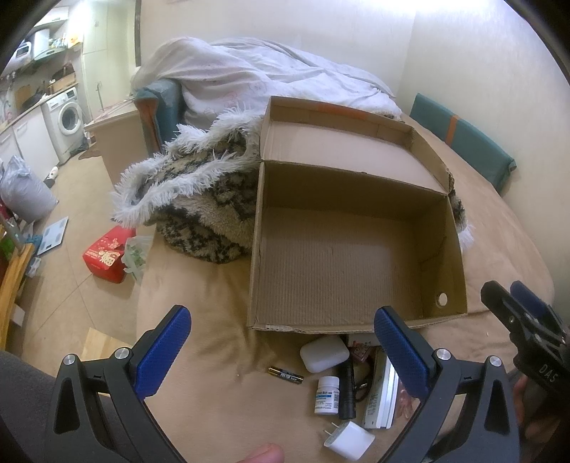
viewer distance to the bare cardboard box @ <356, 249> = 33cm
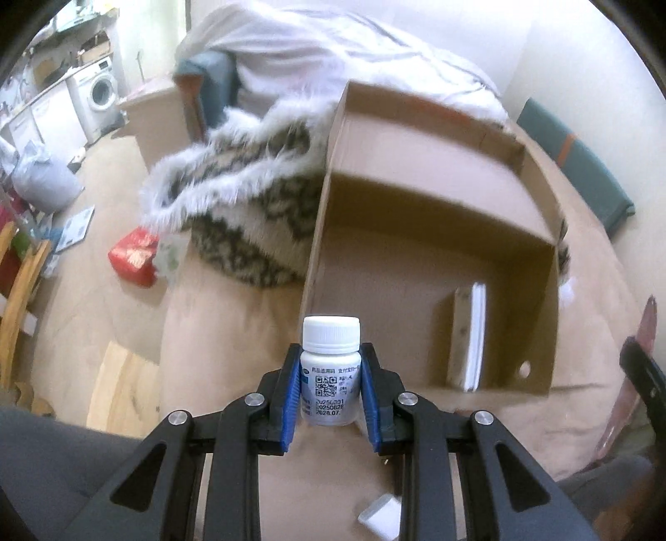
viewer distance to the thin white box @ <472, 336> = 25cm
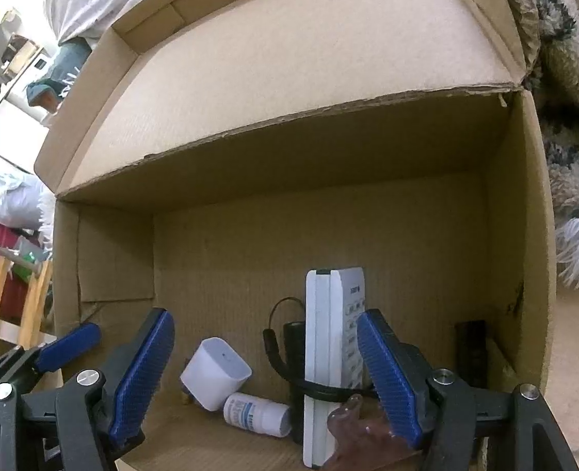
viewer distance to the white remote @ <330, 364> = 15cm
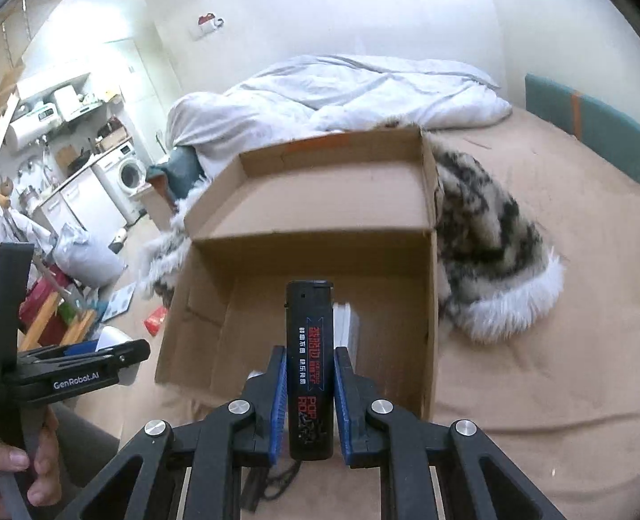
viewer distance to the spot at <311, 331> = 11cm
